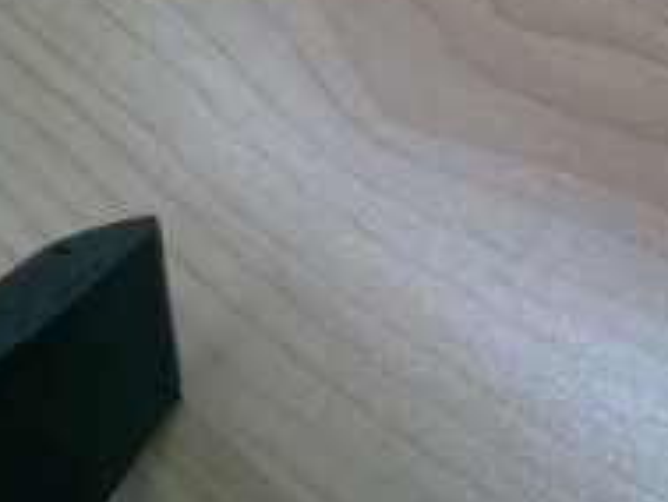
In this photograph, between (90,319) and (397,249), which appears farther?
(397,249)

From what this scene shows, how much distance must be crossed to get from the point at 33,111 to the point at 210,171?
3.1cm

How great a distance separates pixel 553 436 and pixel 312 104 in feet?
0.197

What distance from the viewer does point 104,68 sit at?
12.8 cm

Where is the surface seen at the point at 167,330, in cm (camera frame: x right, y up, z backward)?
(-1.8, -0.9, -9.0)

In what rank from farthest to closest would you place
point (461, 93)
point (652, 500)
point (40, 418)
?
point (461, 93) > point (652, 500) > point (40, 418)

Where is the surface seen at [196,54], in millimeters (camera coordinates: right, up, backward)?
(-21, 31, -126)

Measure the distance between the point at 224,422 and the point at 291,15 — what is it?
0.064 meters

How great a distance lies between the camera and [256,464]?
0.338 ft

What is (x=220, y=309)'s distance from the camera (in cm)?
11.0

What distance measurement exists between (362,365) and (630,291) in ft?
0.123

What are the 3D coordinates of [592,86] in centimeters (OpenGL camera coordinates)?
(4.0, 2.5, -11.2)

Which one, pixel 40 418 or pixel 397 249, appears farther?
pixel 397 249

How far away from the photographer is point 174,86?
12.5cm

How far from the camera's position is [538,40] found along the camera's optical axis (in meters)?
0.117

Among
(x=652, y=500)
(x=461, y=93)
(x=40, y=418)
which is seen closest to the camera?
(x=40, y=418)

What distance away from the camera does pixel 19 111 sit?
12.8 centimetres

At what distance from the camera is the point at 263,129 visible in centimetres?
11.9

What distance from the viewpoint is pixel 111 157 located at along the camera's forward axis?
0.401ft

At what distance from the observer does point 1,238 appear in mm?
121

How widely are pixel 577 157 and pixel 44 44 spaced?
8.7 centimetres

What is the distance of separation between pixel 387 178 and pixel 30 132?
0.056 meters
